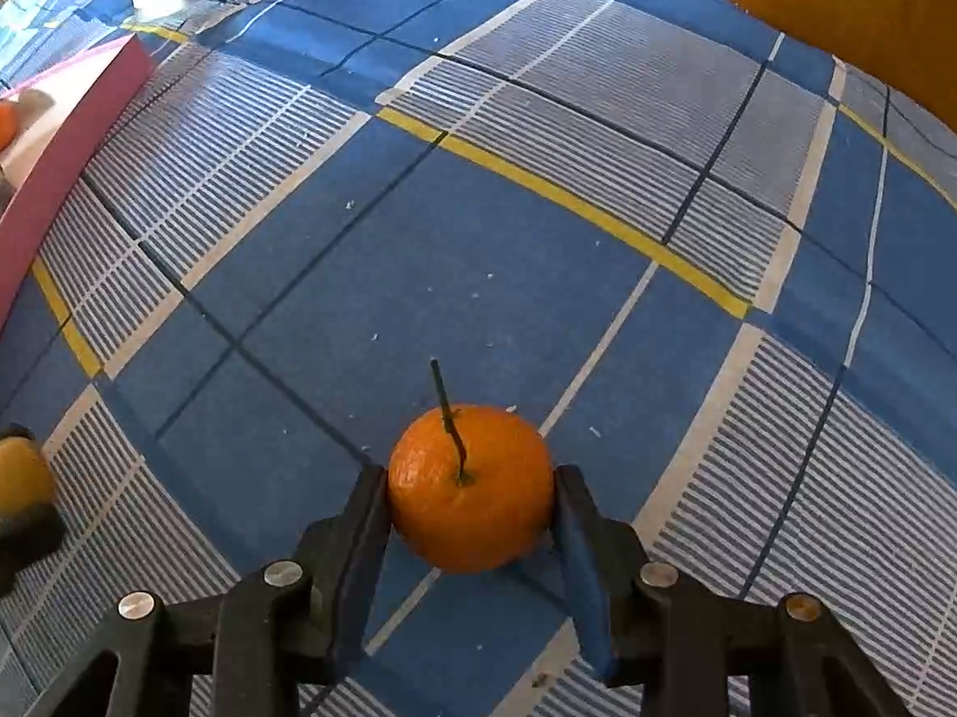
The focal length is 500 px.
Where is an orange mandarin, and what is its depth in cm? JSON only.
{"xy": [471, 486], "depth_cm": 10.1}
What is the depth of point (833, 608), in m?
0.11
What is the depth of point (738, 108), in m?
0.19
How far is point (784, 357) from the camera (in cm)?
14.0
